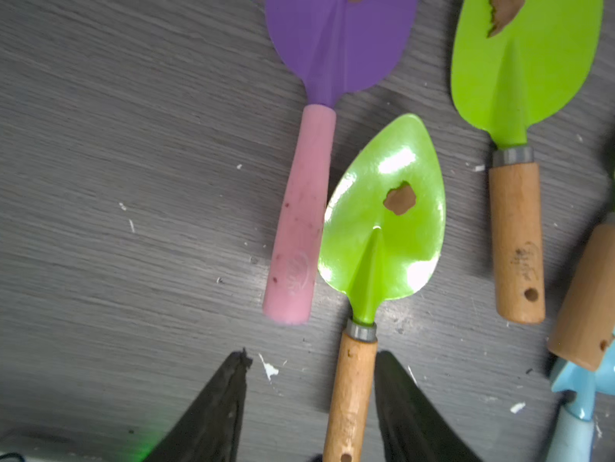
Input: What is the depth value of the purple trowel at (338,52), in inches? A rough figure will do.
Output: 5
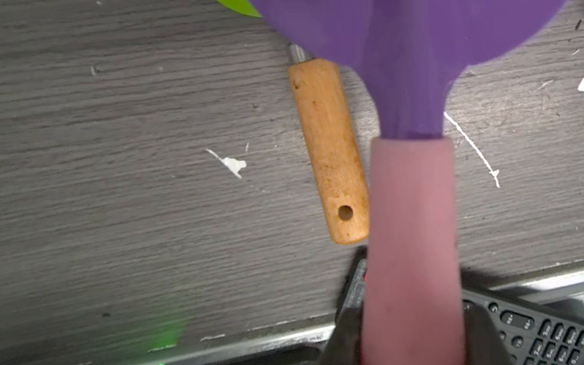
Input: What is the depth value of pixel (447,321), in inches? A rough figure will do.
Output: 3
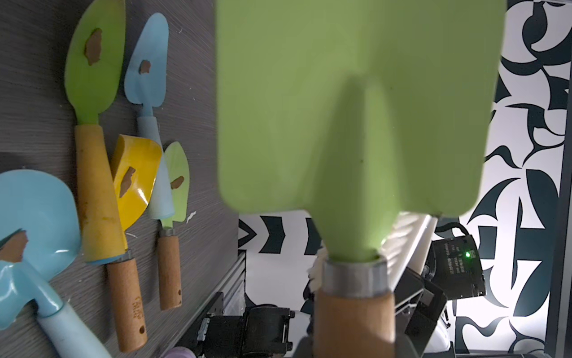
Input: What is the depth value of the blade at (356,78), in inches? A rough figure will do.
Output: 3
